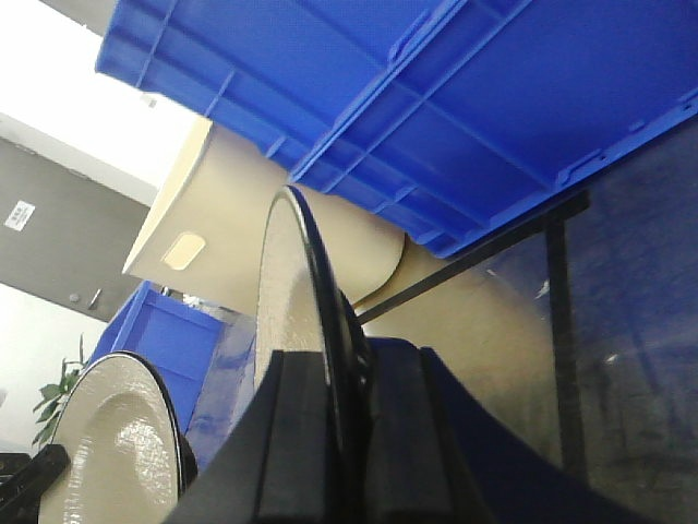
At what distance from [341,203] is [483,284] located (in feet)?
0.517

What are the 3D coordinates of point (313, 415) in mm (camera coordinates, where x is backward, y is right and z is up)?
(-90, -6, -28)

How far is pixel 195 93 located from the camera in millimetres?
381

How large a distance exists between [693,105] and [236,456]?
1.058ft

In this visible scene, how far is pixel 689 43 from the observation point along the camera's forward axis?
0.939 ft

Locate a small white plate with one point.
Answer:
(19, 213)

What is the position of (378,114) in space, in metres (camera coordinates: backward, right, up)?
(-0.348, 0.020, 0.084)

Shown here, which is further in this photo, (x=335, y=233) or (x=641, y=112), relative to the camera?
(x=335, y=233)

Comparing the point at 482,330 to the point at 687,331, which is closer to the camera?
the point at 687,331

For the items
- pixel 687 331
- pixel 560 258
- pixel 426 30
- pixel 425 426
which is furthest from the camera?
pixel 560 258

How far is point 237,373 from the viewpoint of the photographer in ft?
2.762

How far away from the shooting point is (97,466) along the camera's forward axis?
1.281ft

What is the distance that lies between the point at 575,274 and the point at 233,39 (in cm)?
27.0

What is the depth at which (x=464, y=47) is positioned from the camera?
0.294m

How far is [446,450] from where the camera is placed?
0.266ft

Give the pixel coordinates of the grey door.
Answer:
(77, 246)

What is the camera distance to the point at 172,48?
0.373 m

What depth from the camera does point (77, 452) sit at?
40.7 cm

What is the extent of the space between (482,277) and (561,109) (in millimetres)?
148
